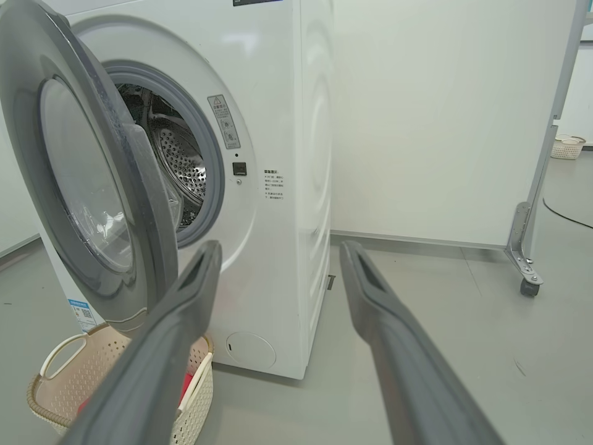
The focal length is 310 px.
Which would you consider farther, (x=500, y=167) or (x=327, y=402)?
(x=500, y=167)

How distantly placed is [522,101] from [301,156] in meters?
0.727

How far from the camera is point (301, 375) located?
607 mm

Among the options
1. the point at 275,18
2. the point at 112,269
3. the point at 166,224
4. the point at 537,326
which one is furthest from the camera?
the point at 537,326

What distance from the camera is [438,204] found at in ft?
3.333

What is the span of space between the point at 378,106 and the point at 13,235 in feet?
4.346

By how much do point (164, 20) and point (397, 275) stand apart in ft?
2.952

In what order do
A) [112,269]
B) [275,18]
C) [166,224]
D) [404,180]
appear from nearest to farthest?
[166,224] < [275,18] < [112,269] < [404,180]

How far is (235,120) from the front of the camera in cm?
44.1

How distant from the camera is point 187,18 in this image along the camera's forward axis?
0.375 m

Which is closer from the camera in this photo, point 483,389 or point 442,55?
point 483,389

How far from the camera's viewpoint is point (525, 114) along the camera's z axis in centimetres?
85.2

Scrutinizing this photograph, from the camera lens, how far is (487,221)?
3.261ft

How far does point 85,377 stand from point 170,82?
56.3cm

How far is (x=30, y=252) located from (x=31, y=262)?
0.403 ft

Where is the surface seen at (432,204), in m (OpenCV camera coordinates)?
(0.430, -0.056, 1.020)

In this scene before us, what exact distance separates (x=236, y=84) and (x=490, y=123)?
0.775 metres

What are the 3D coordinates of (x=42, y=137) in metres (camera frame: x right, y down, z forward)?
(-0.432, -0.147, 0.485)

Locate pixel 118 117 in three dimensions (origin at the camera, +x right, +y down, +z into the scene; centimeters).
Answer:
(-15.7, -9.3, 26.1)

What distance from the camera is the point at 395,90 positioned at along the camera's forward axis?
917mm

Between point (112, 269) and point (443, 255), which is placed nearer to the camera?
point (112, 269)

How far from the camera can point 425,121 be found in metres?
0.927

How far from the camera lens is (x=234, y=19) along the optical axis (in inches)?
14.65
